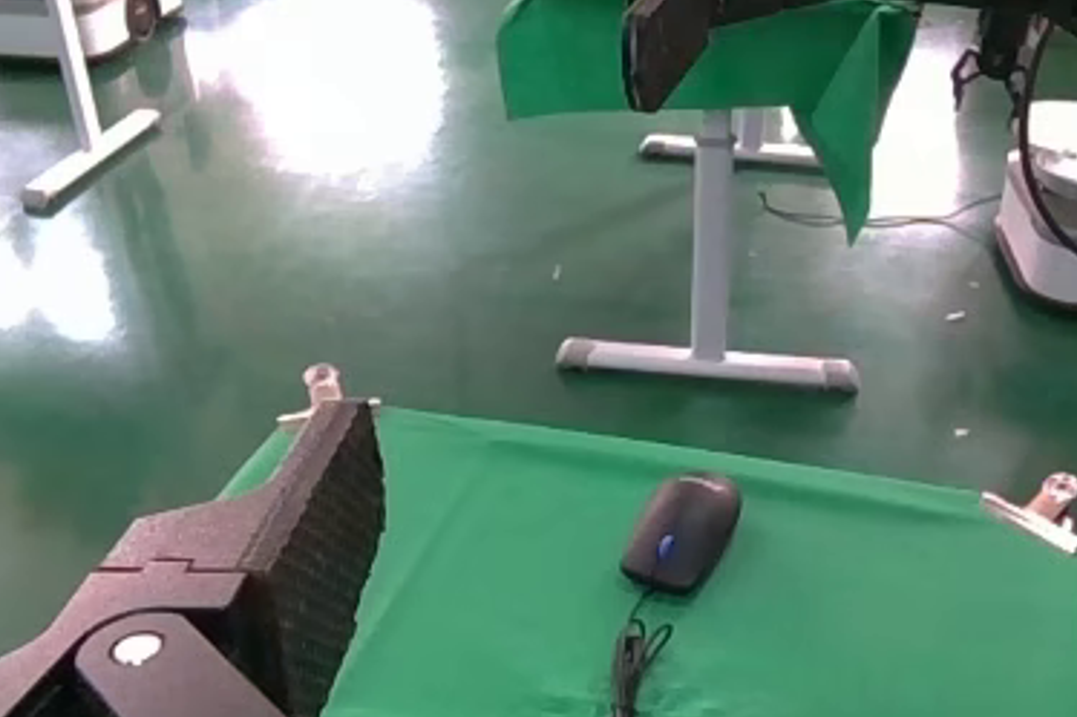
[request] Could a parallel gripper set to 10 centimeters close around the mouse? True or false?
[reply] True
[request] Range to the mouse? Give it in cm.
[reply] Somewhere near 85.1 centimeters.
